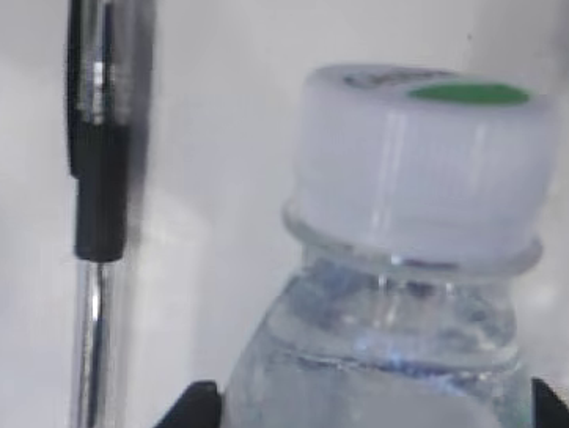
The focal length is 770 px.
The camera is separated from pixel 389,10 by 15.7cm.
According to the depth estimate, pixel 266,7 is 16.1cm from the camera.
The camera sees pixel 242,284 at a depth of 17.9cm.
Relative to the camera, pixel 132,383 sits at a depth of 19.0cm.
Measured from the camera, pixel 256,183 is 17.2cm away.
